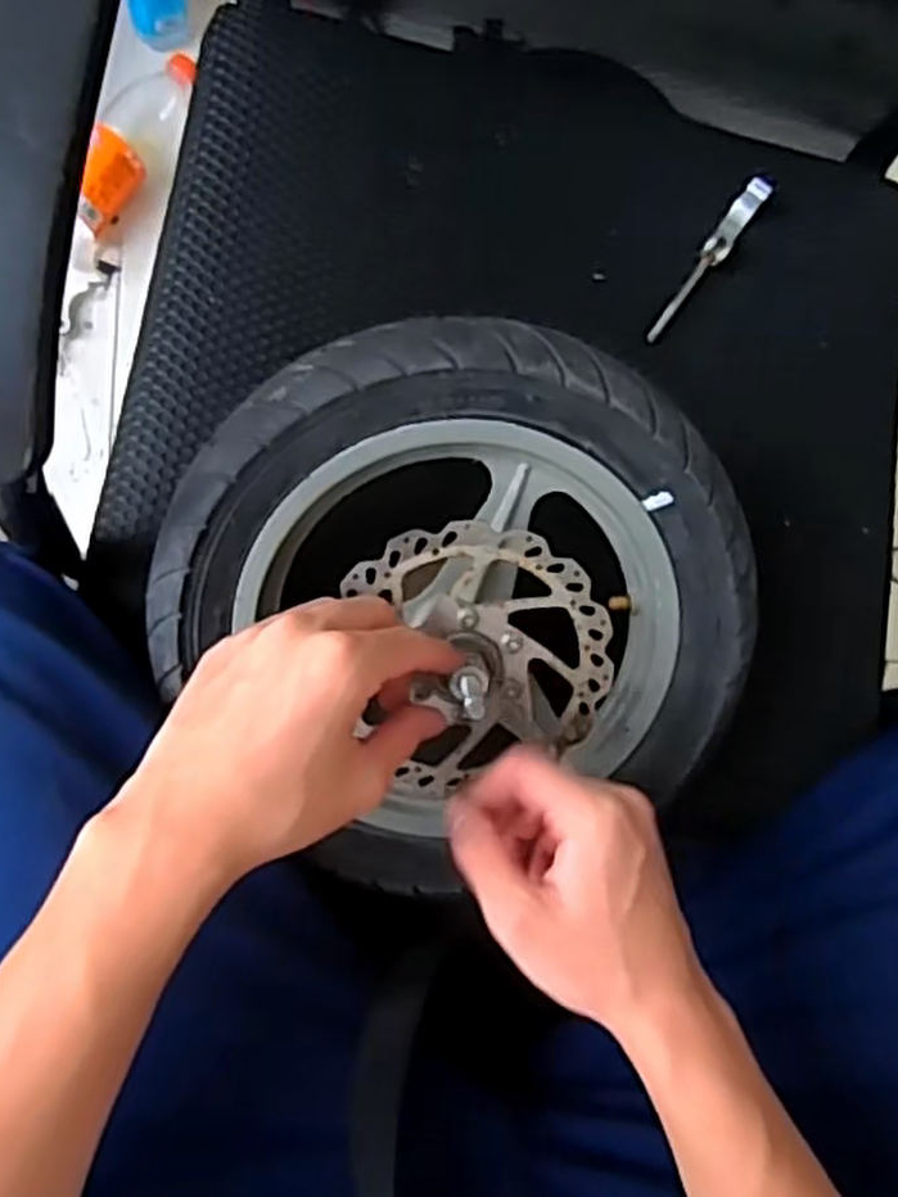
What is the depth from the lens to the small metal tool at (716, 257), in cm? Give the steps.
Edge pixels: (767, 177), (648, 344)
Physical size across the view ≈ 12.4 cm
Size in pixels = √((767 - 648)² + (344 - 177)²) = 205 px
Focal length ≈ 960 px
Distance from the camera = focal length · physical size / size in pixels = 960 · 12.4 / 205 = 58.1 cm
